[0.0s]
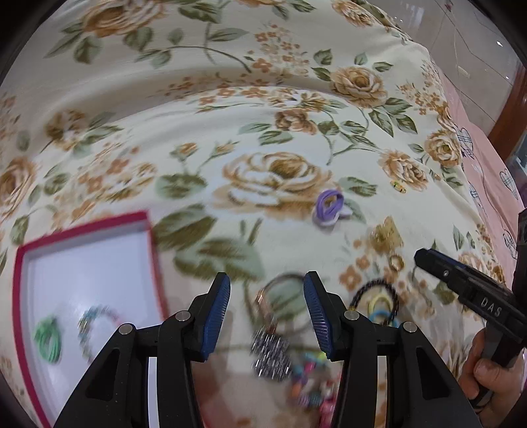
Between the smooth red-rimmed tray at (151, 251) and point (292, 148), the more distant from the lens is point (292, 148).
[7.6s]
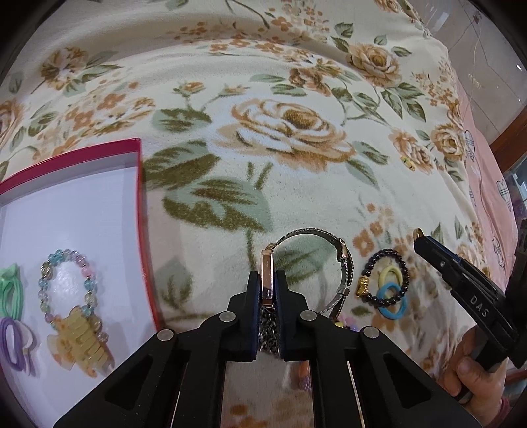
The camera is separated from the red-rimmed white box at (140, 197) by 11.5 cm.
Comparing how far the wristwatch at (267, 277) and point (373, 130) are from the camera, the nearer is the wristwatch at (267, 277).
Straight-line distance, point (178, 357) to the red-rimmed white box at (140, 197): 10.2 cm.
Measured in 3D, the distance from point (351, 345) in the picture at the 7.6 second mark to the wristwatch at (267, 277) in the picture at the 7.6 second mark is 6.2 cm.
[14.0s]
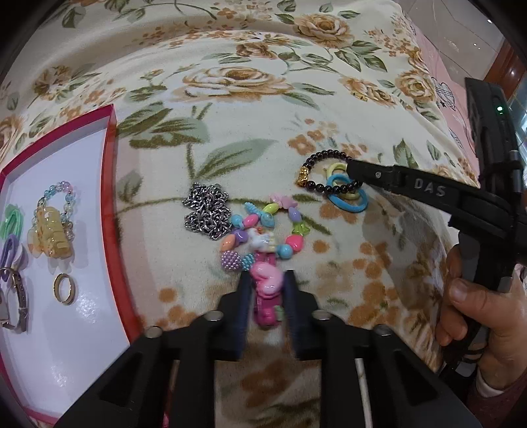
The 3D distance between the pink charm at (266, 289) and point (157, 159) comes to 14.7 cm.
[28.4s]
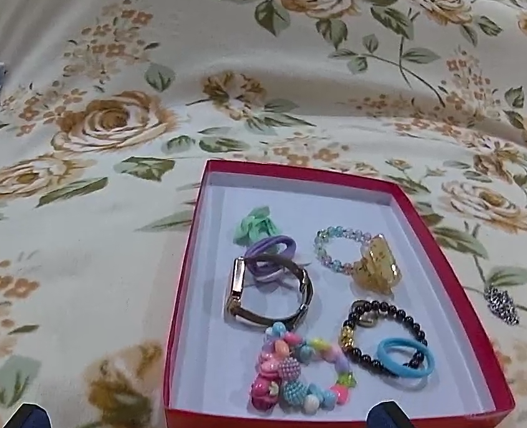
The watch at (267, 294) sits 27.9 cm from the camera.
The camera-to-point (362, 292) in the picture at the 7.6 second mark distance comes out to 15.5 cm.
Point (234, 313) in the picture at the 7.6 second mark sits 8.0 cm from the camera.
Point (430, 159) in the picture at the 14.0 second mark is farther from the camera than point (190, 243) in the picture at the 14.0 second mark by 11.1 cm.
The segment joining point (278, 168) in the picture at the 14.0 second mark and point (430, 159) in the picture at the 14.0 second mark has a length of 27.6 cm.
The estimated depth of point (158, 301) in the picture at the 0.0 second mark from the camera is 13.6 cm.
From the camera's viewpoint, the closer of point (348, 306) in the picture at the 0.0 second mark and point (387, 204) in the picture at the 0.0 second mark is point (348, 306) in the picture at the 0.0 second mark.
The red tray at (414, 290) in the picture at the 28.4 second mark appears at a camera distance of 30.7 cm.
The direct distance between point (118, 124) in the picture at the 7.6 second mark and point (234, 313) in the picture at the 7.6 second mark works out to 22.3 cm.
